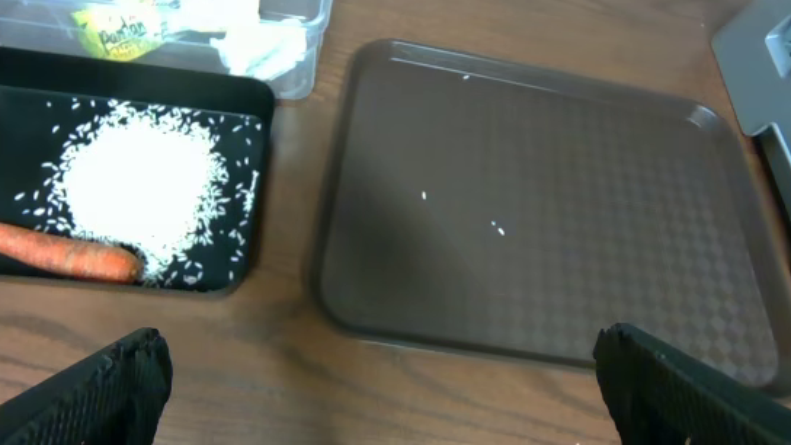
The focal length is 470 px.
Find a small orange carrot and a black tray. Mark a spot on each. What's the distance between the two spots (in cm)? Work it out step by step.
Small orange carrot: pixel (74, 258), depth ~ 32.7 cm
Black tray: pixel (482, 141), depth ~ 45.1 cm
Offset in the image plane ~ 32.3 cm
Depth offset = 45.1 - 32.7 = 12.4 cm
Straight-line distance = sqrt(offset in the image plane**2 + depth offset**2) = sqrt(32.3**2 + 12.4**2) = 34.6 cm
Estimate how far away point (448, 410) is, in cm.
33.3
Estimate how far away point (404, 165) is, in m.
0.426
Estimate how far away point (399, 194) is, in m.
0.411
